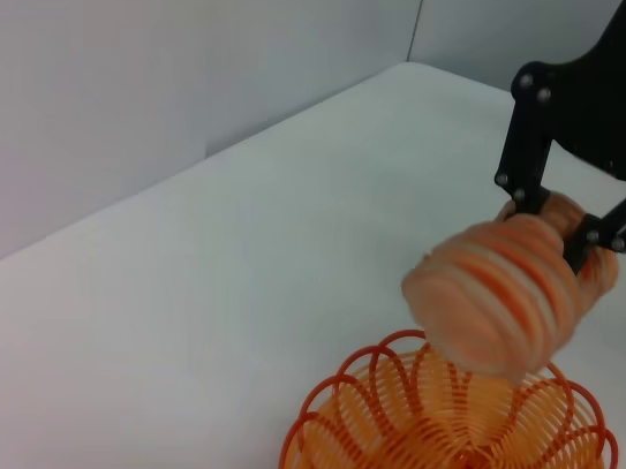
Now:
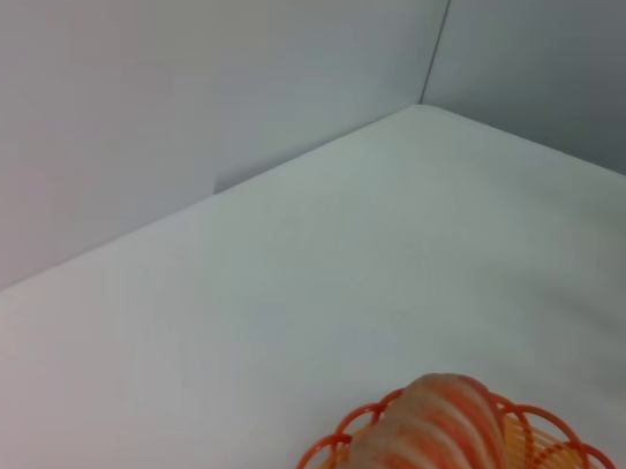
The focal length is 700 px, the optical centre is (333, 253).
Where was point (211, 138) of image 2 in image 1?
[202, 103]
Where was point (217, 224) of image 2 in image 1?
[212, 187]
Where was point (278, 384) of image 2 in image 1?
[278, 336]
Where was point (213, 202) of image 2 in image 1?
[207, 166]
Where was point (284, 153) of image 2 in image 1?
[274, 116]
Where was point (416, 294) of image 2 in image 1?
[407, 248]
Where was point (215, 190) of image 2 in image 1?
[206, 154]
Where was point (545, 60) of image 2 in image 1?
[530, 13]
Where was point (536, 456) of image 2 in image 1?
[523, 392]
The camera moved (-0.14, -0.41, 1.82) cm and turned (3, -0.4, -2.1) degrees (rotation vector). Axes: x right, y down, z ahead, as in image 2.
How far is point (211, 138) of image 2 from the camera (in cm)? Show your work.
In image 1: (202, 103)
Lens distortion: small
Without the rotation = (202, 103) rotated by (-3, 0.4, 2.1) degrees = (213, 137)
Disparity in x = 213 - 211 = 2 px, too small to triangulate
Estimated depth ~ 55.6 cm
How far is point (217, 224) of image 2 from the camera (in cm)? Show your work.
In image 1: (212, 187)
Lens distortion: small
Without the rotation = (212, 187) rotated by (-3, 0.4, 2.1) degrees = (219, 220)
Disparity in y = 220 - 224 = -4 px, too small to triangulate
Estimated depth ~ 55.4 cm
